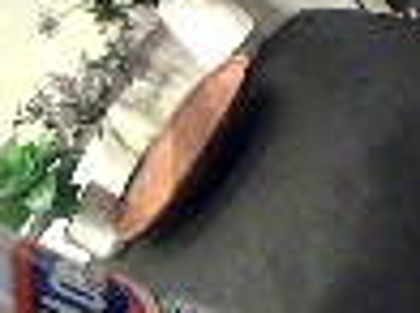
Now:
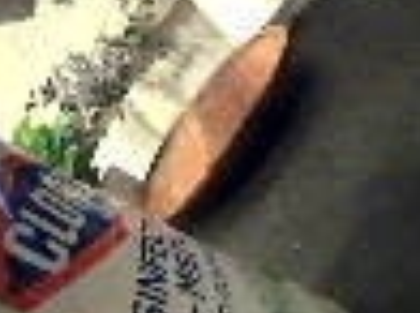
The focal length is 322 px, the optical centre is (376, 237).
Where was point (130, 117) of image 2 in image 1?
[109, 135]
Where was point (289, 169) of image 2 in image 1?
[243, 189]
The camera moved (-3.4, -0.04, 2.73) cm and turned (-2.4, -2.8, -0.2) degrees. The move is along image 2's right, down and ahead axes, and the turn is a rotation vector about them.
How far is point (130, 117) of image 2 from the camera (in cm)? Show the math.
In image 1: (109, 135)
Lens distortion: too large to triangulate
Depth by eye ≈ 37.9 cm
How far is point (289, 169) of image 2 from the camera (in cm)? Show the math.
In image 1: (243, 189)
Lens distortion: too large to triangulate
Depth by eye ≈ 24.1 cm
